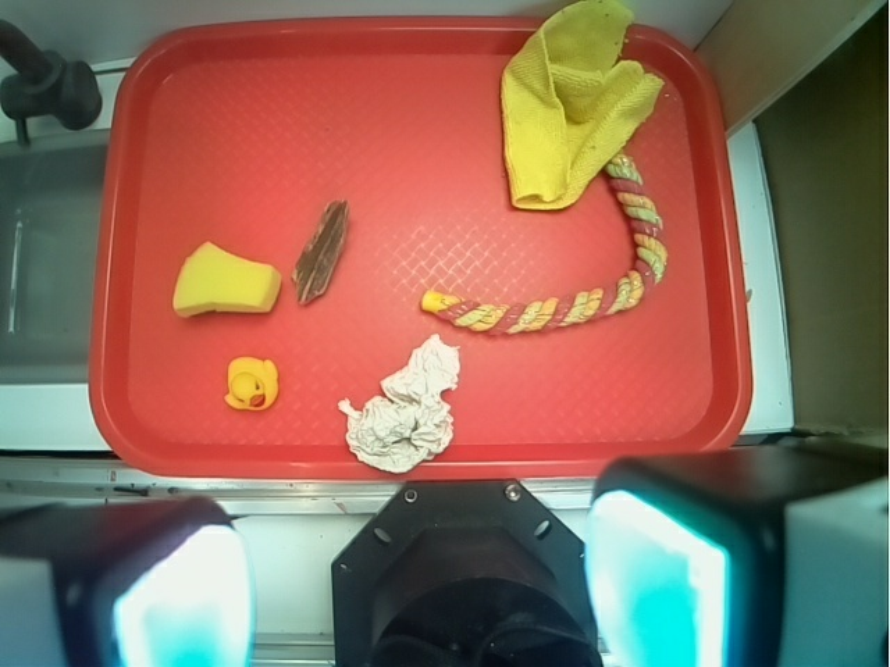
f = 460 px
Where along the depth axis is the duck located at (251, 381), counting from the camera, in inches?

10.3 inches

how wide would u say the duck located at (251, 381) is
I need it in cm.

2.8 centimeters

